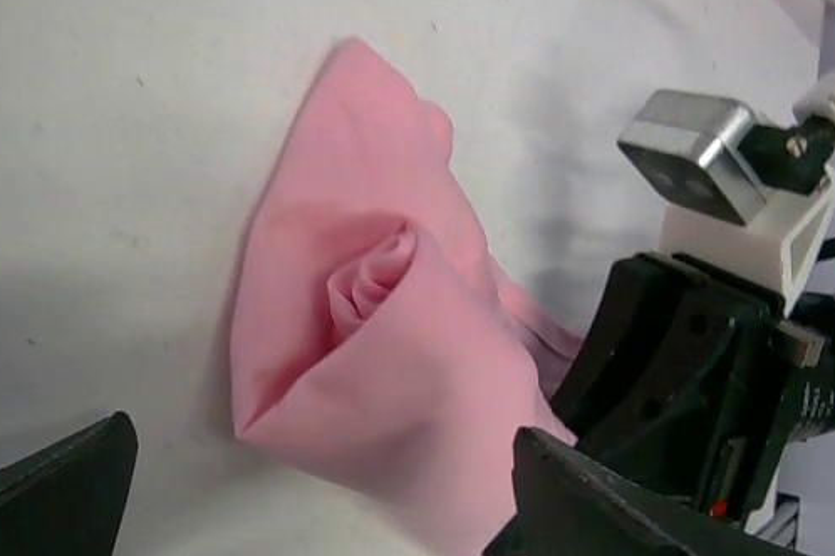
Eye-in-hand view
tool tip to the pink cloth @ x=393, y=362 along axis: 0.030 meters
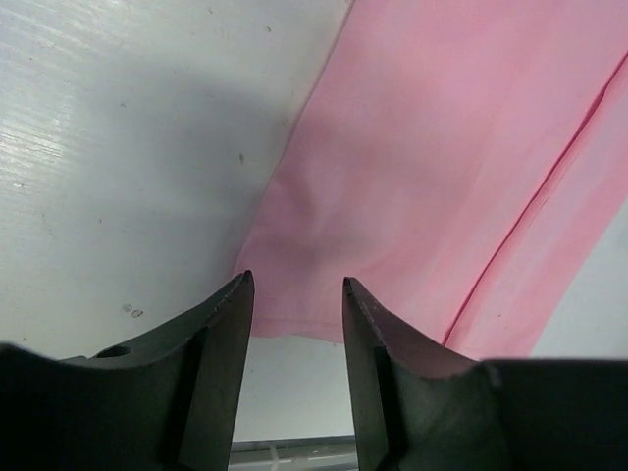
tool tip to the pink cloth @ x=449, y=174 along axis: 0.080 meters
